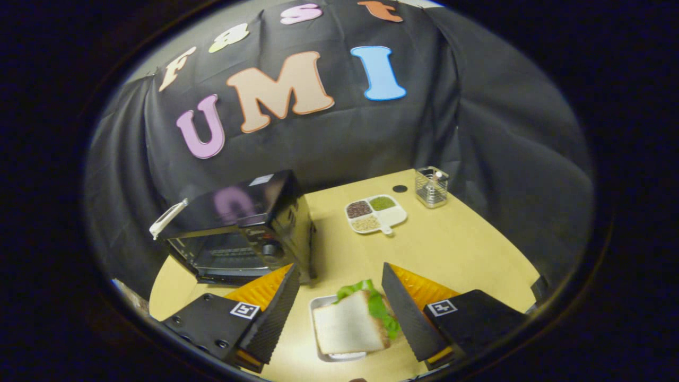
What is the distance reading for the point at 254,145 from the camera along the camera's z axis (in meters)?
0.575

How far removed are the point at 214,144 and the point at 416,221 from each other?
2.605 feet

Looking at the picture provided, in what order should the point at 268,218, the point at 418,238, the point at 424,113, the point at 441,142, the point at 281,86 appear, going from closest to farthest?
the point at 268,218 → the point at 418,238 → the point at 281,86 → the point at 424,113 → the point at 441,142

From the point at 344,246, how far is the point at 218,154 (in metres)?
0.653

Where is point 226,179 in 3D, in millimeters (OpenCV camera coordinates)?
(-513, -93, 634)

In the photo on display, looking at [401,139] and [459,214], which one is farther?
[401,139]

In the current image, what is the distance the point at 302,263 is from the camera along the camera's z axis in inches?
9.57

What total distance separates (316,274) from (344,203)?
0.272 m

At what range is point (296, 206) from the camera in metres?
0.322

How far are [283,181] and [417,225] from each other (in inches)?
12.19

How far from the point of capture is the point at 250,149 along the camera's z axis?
0.583 metres

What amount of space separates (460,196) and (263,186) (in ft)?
2.895

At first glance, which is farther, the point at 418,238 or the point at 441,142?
the point at 441,142

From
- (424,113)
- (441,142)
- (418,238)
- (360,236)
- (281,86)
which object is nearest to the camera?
(418,238)

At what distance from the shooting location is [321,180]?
0.677 metres

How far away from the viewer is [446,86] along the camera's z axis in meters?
0.499

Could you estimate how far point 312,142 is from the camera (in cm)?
59.7

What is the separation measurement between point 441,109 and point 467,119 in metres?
0.135

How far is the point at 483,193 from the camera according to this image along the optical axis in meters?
0.628

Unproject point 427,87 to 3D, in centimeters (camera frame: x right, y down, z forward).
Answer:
(34.0, -51.6, 50.4)

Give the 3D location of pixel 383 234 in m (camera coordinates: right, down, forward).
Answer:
(0.090, 0.095, 0.376)

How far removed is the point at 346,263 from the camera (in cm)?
32.6

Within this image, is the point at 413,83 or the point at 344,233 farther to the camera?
the point at 413,83
